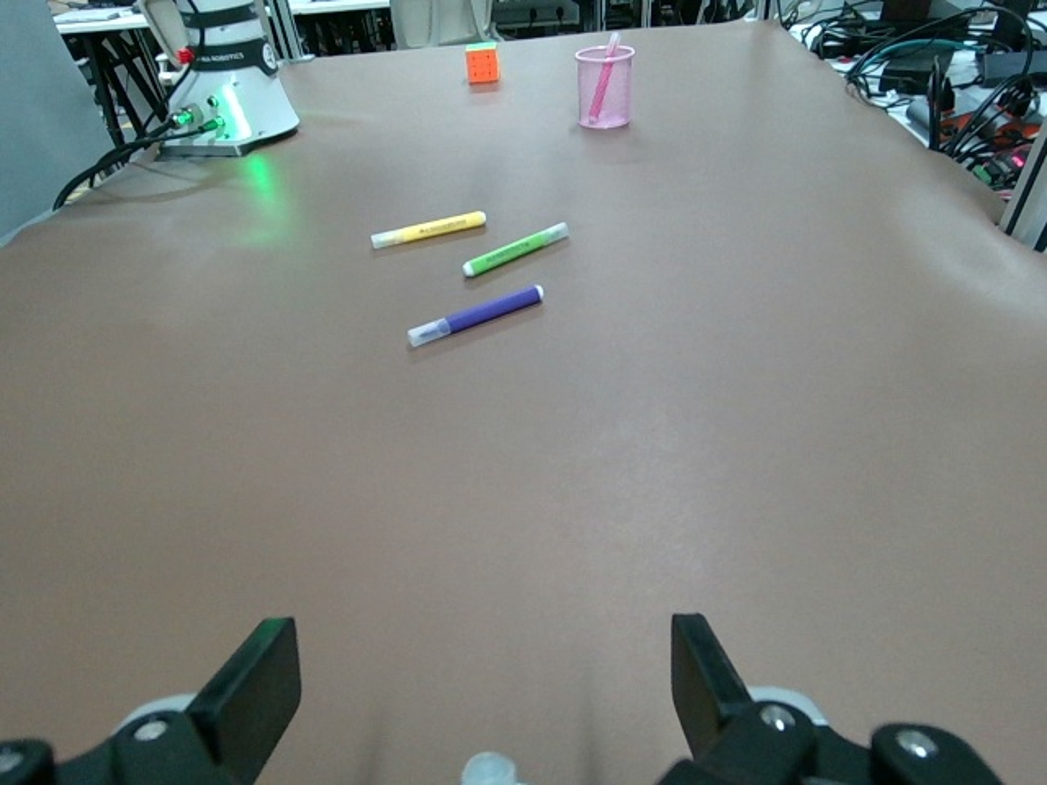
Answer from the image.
Operator: Jaw opening for the pink cup @ (606, 77)? Answer in cm.
Robot: approx. 7.6 centimeters
Operator: What is the real-world size of the pink cup @ (606, 77) at its longest? Answer in cm.
Robot: approx. 12.0 centimeters
